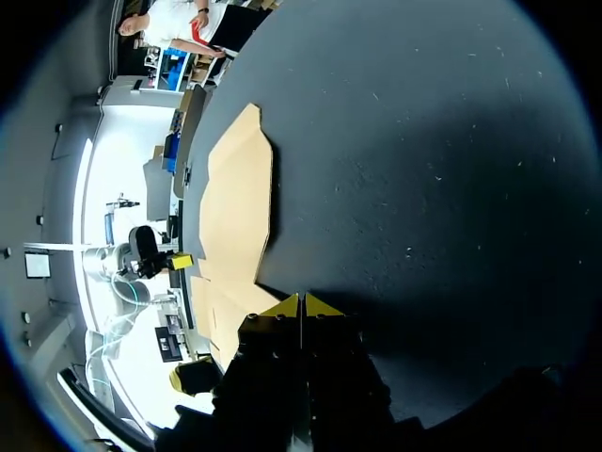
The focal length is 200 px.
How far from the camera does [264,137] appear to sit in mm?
150

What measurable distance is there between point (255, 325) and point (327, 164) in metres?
0.084

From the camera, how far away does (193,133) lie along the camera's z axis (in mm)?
1639

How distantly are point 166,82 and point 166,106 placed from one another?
1.647ft

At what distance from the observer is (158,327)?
2.268 meters

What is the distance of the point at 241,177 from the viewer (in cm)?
18.5

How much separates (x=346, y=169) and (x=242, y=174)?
0.413 feet

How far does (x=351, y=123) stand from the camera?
8.6cm

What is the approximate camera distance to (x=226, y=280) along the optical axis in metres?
0.220

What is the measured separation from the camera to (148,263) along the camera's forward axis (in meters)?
0.319

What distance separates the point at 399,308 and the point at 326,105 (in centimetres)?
10.9

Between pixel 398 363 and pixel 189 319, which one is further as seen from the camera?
pixel 189 319

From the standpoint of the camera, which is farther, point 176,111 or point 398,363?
point 176,111

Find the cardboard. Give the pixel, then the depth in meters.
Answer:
(236, 198), 0.191 meters

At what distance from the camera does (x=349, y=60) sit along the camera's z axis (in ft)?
0.273

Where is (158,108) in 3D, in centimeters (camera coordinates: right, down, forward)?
(-248.1, -201.6, 225.6)

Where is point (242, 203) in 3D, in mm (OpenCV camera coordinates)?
(-57, -21, 179)

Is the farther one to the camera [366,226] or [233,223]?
[233,223]
